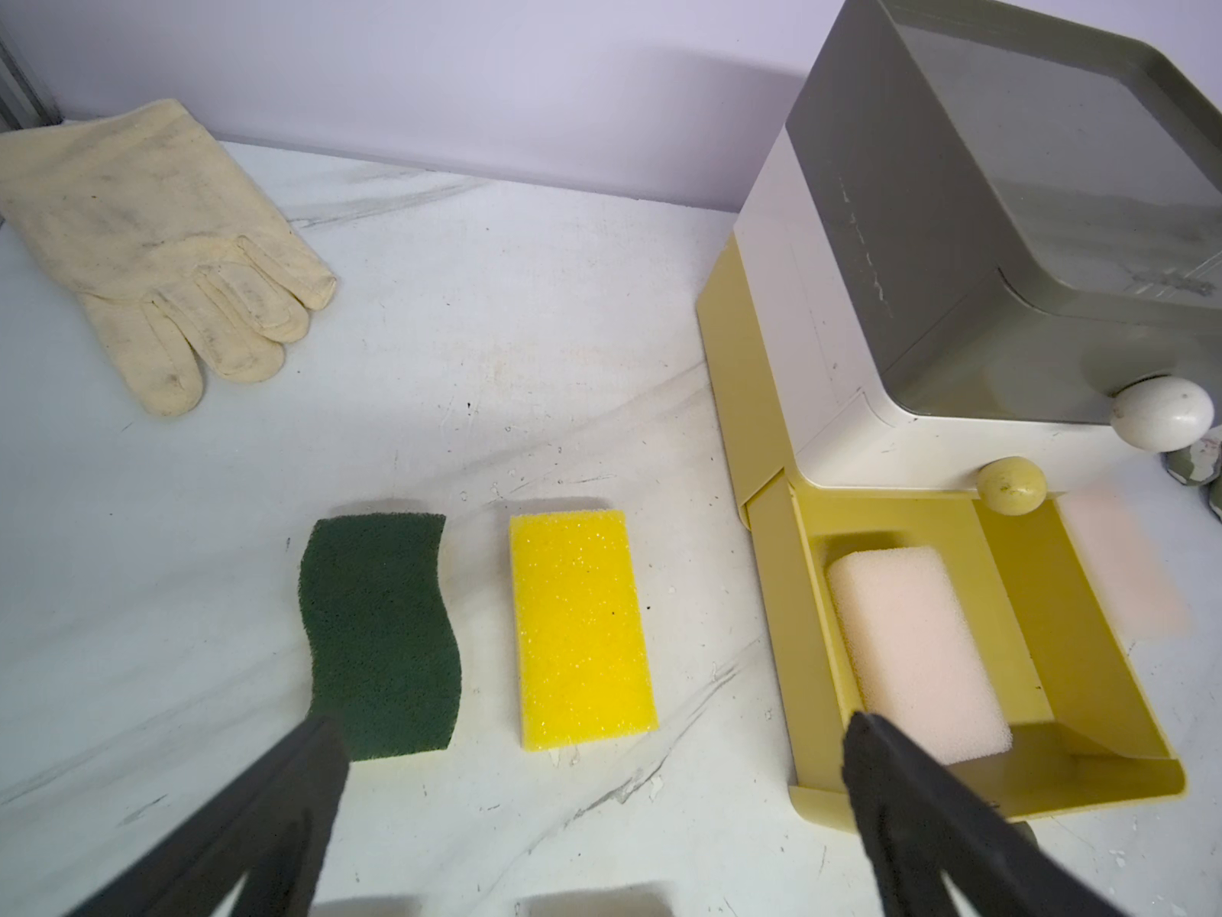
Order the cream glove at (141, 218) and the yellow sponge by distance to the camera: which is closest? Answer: yellow sponge
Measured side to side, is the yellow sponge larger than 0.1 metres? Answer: no
